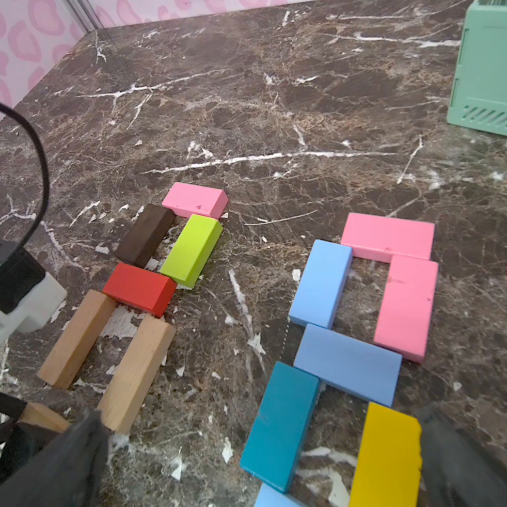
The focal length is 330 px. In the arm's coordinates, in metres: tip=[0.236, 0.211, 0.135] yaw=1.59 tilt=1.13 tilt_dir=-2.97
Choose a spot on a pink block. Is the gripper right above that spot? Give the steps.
Pink block: pixel (404, 320)
Where the gripper would land: (324, 467)
Offset right in the picture ≈ 0.059 m
Offset up in the picture ≈ 0.071 m
Picture right, in the arm's axes = (cos(yaw), sin(yaw)) = (cos(1.59), sin(1.59)) = (-0.019, 1.000)
Picture up, in the arm's axes = (-sin(yaw), cos(yaw)) = (-1.000, -0.019)
Move = offset right × picture right + offset up × picture up = 0.059 × (-0.019, 1.000) + 0.071 × (-1.000, -0.019) = (-0.072, 0.058) m
New position = tip + move = (0.236, 0.211) + (-0.072, 0.058) = (0.164, 0.269) m
Distance to move = √((-0.072)² + 0.058²) = 0.092 m
Lined up (within 0.02 m)? 0.092 ≥ 0.02, so no
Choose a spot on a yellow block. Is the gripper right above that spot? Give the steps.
Yellow block: pixel (385, 488)
Where the gripper would land: (324, 467)
Offset right in the picture ≈ 0.032 m
Offset up in the picture ≈ -0.010 m
Picture right, in the arm's axes = (cos(yaw), sin(yaw)) = (cos(1.59), sin(1.59)) = (-0.019, 1.000)
Picture up, in the arm's axes = (-sin(yaw), cos(yaw)) = (-1.000, -0.019)
Move = offset right × picture right + offset up × picture up = 0.032 × (-0.019, 1.000) + (-0.010) × (-1.000, -0.019) = (0.009, 0.032) m
New position = tip + move = (0.236, 0.211) + (0.009, 0.032) = (0.245, 0.243) m
Distance to move = √(0.009² + 0.032²) = 0.033 m
Lined up (within 0.02 m)? 0.033 ≥ 0.02, so no
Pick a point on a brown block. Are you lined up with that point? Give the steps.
Brown block: pixel (119, 405)
Where the gripper would land: (324, 467)
Offset right in the picture ≈ -0.138 m
Offset up in the picture ≈ 0.035 m
Picture right, in the arm's axes = (cos(yaw), sin(yaw)) = (cos(1.59), sin(1.59)) = (-0.019, 1.000)
Picture up, in the arm's axes = (-sin(yaw), cos(yaw)) = (-1.000, -0.019)
Move = offset right × picture right + offset up × picture up = -0.138 × (-0.019, 1.000) + 0.035 × (-1.000, -0.019) = (-0.032, -0.139) m
New position = tip + move = (0.236, 0.211) + (-0.032, -0.139) = (0.204, 0.072) m
Distance to move = √((-0.032)² + (-0.139)²) = 0.143 m
Lined up (within 0.02 m)? 0.143 ≥ 0.02, so no
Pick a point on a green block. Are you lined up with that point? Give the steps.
Green block: pixel (191, 251)
Where the gripper would land: (324, 467)
Offset right in the picture ≈ -0.097 m
Offset up in the picture ≈ 0.147 m
Picture right, in the arm's axes = (cos(yaw), sin(yaw)) = (cos(1.59), sin(1.59)) = (-0.019, 1.000)
Picture up, in the arm's axes = (-sin(yaw), cos(yaw)) = (-1.000, -0.019)
Move = offset right × picture right + offset up × picture up = -0.097 × (-0.019, 1.000) + 0.147 × (-1.000, -0.019) = (-0.145, -0.100) m
New position = tip + move = (0.236, 0.211) + (-0.145, -0.100) = (0.091, 0.111) m
Distance to move = √((-0.145)² + (-0.100)²) = 0.176 m
Lined up (within 0.02 m)? 0.176 ≥ 0.02, so no
